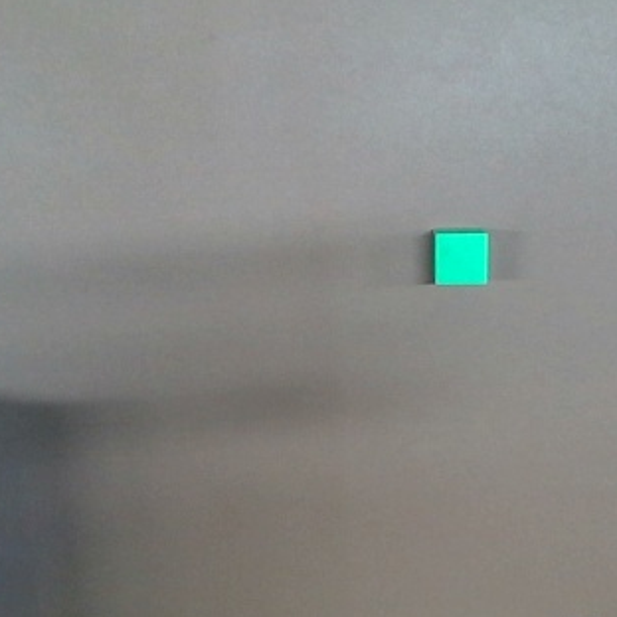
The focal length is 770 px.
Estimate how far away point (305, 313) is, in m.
0.562
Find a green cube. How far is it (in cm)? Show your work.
Pixel: (461, 252)
Edge pixels: (434, 258), (489, 258)
Size in pixels = 489 - 434 = 55 px
Real size ≈ 3.7 cm
Depth = focal length * real size / size in pixels = 770 * 3.7 / 55 = 51.8 cm
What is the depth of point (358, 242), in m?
0.547
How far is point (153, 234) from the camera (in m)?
0.549
